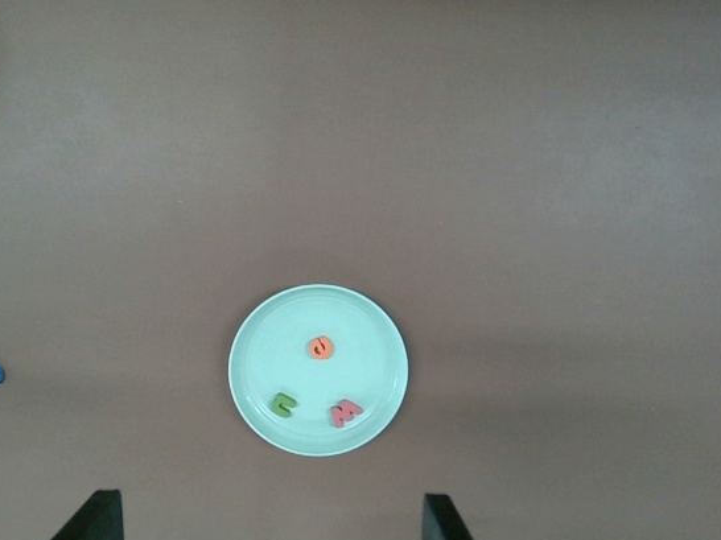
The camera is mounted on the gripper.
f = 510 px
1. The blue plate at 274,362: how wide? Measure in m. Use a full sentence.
In reality, the blue plate at 274,362 is 0.199 metres wide.
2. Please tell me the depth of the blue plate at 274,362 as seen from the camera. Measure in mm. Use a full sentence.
The distance from the camera to the blue plate at 274,362 is 585 millimetres.
